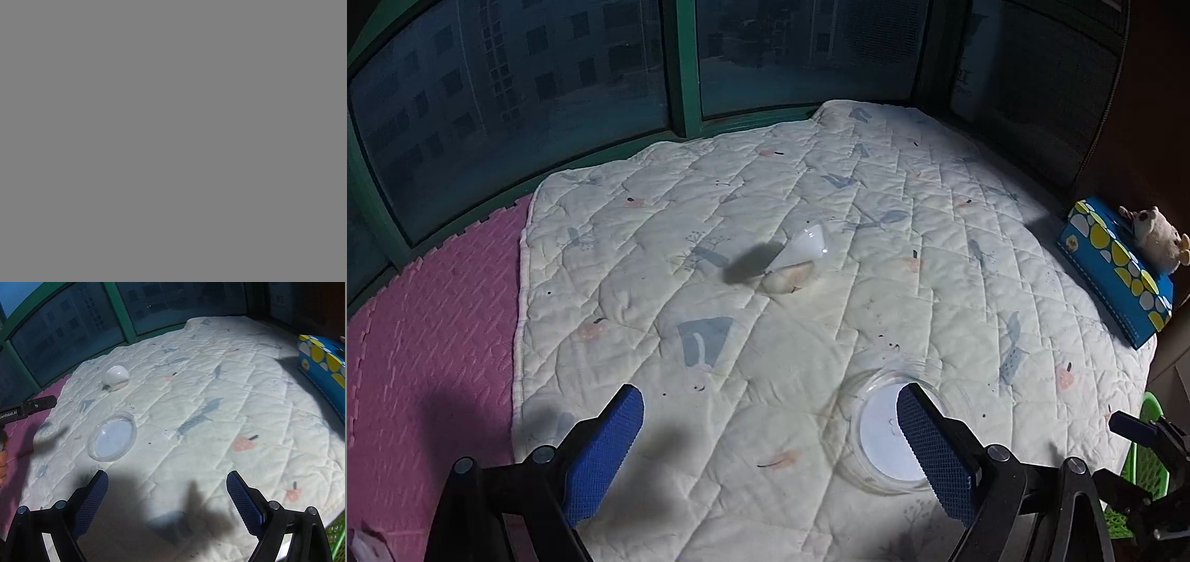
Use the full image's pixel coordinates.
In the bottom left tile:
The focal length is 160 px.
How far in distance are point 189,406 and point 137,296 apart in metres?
0.567

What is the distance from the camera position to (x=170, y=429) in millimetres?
231

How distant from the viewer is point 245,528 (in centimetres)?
11.5

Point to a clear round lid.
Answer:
(112, 438)

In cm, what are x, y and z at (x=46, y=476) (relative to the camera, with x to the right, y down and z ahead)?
(-25.6, 10.8, 22.4)

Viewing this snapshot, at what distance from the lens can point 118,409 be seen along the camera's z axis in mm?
299

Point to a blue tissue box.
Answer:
(333, 377)

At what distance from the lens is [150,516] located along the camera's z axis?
0.495 feet

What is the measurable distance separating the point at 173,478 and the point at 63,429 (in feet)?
0.974

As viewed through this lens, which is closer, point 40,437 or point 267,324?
point 40,437

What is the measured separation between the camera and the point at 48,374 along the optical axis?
2.003ft

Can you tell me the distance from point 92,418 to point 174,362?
23.6 centimetres

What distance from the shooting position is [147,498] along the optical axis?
0.168m

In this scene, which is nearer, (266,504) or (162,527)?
(266,504)

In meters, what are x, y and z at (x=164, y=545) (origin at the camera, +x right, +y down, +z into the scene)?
(-0.007, 0.128, 0.125)

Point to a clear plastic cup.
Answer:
[116, 377]

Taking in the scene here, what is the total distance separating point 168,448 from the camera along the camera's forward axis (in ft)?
0.688

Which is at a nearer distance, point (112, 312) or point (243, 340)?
point (243, 340)

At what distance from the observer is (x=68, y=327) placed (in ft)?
1.604

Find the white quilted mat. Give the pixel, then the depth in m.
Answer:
(217, 407), 0.238 m

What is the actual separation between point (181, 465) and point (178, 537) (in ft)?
0.286
